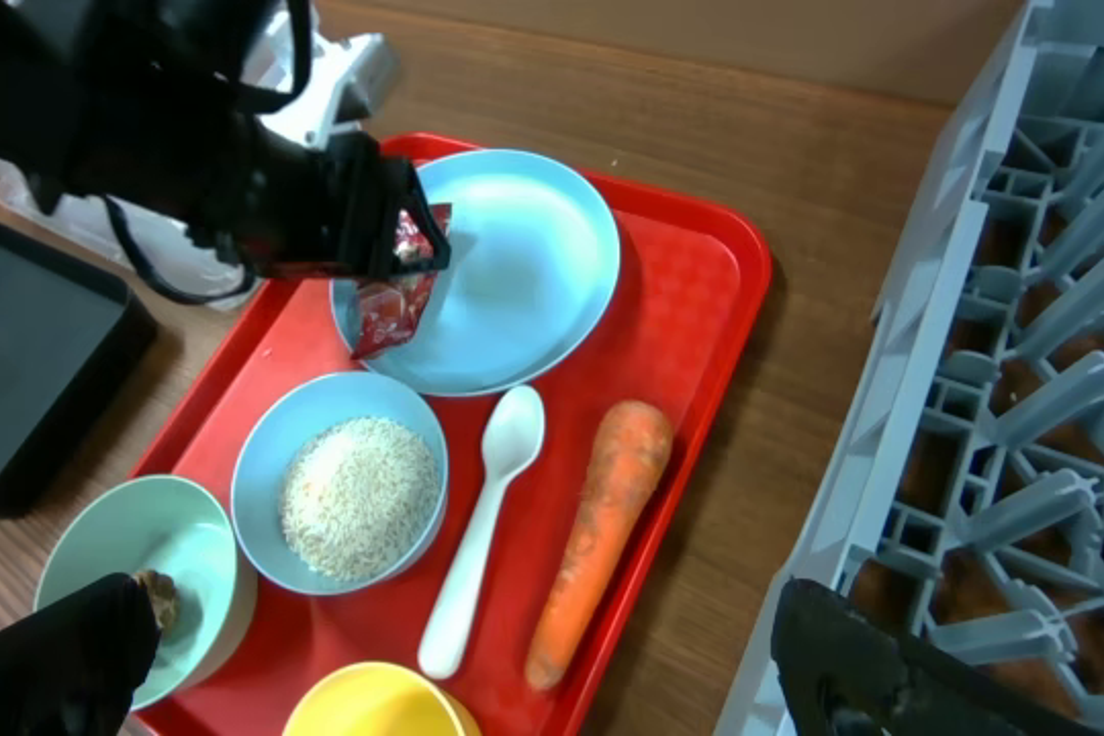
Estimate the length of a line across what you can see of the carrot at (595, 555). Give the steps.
True size: about 14.0 cm
Edges: (552, 685), (645, 406)
Size in the image = sqrt((645 - 552)^2 + (685 - 406)^2) = 294 px
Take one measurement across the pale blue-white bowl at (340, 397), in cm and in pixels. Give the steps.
True size: about 11.9 cm
Edges: (339, 373), (339, 593)
Size in the image = 593 - 373 = 220 px
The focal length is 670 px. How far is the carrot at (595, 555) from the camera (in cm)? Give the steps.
Distance from the camera = focal length * true size / size in the image = 670 * 14.0 / 294 = 31.9 cm
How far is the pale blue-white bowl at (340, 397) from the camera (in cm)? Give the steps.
Distance from the camera = focal length * true size / size in the image = 670 * 11.9 / 220 = 36.2 cm
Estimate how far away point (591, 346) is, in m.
0.392
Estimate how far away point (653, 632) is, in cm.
31.9
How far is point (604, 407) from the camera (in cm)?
37.3
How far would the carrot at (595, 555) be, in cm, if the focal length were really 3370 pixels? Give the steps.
Distance from the camera = focal length * true size / size in the image = 3370 * 14.0 / 294 = 160.5 cm
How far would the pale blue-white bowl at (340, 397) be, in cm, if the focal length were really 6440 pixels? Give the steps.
Distance from the camera = focal length * true size / size in the image = 6440 * 11.9 / 220 = 348.3 cm
